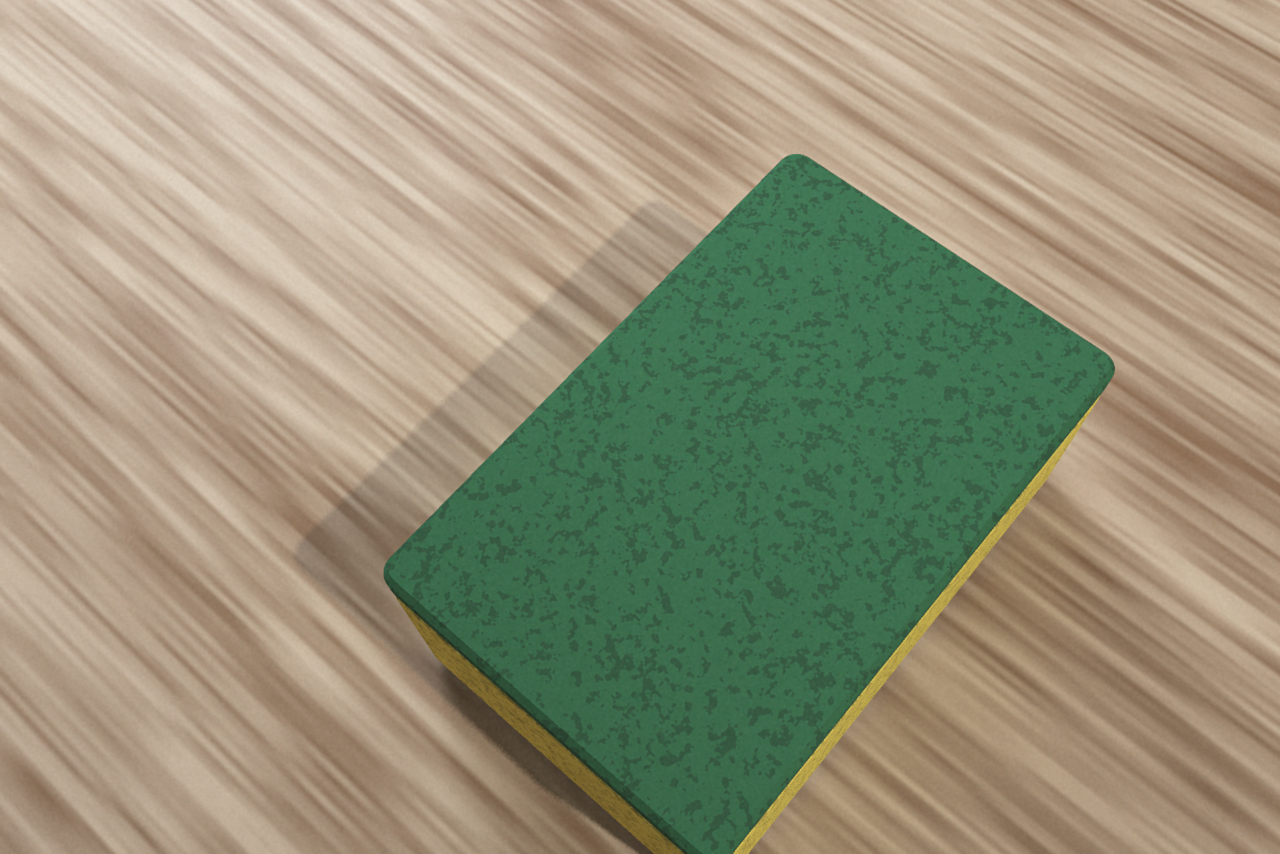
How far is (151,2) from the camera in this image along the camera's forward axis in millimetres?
276

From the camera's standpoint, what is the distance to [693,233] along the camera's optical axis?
0.248 metres

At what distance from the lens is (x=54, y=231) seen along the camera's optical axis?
25.3 centimetres

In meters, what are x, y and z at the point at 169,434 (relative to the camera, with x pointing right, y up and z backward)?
(-0.084, -0.001, -0.233)

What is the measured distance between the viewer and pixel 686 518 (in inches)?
7.09

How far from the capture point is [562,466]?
0.603 feet

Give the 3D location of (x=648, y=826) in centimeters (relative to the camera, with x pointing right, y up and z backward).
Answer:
(0.1, -5.3, -17.3)

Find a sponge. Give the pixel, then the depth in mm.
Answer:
(746,508), 180 mm

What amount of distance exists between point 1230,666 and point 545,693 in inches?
4.49

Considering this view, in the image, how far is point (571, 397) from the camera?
188 mm

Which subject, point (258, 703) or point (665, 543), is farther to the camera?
point (258, 703)

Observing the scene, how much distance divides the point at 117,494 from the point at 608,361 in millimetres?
97

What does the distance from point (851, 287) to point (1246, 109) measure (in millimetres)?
114

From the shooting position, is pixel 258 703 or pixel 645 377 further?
pixel 258 703

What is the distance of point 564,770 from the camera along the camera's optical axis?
0.200 m

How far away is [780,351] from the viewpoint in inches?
7.50

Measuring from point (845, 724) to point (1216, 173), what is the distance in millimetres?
135
